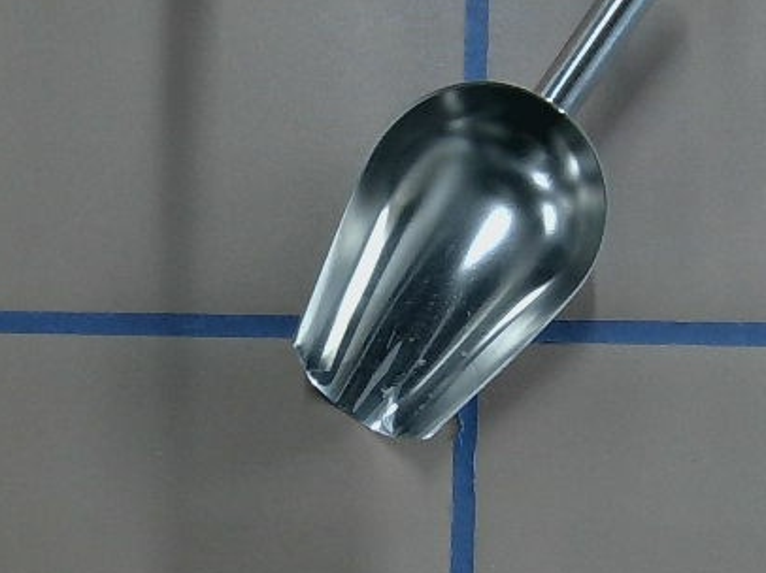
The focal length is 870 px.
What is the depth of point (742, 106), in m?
0.37
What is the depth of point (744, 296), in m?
0.36
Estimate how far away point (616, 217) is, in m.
0.37
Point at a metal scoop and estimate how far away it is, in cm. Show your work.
Position in the image: (451, 268)
Edges: (400, 119), (606, 203)
Size in pixels = √((606 - 400)² + (203 - 119)²) = 222 px
Physical size ≈ 8.5 cm
Depth = focal length × physical size / size in pixels = 870 × 8.5 / 222 = 33.3 cm
